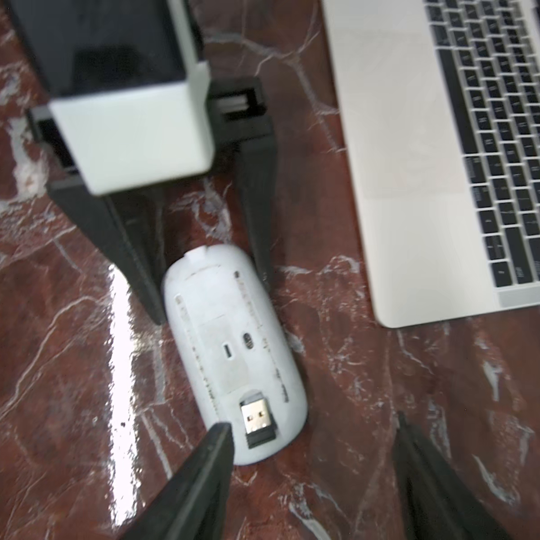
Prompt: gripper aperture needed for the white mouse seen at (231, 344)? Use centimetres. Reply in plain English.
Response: 5.4 centimetres

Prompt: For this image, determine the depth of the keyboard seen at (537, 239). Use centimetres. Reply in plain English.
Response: The depth is 23.6 centimetres.

